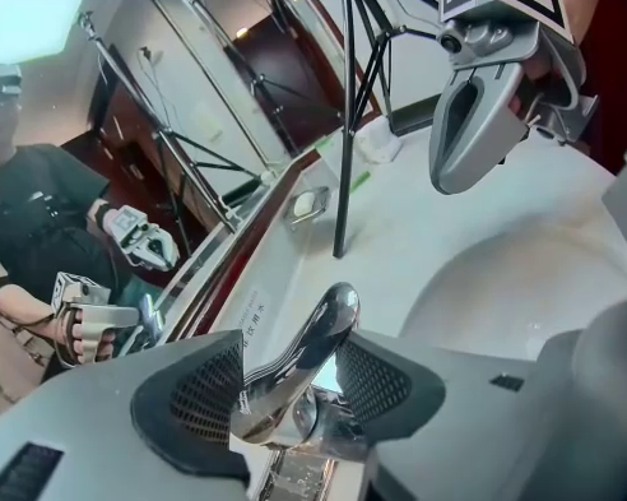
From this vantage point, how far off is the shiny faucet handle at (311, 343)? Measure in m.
0.107 metres
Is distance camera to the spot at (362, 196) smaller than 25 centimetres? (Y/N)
N
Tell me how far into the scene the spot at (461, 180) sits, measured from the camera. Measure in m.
0.115 metres
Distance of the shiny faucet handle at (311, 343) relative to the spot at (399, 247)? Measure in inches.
8.9 inches
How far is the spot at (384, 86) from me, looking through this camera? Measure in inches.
15.2 inches
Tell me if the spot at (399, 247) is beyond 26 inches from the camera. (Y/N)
N
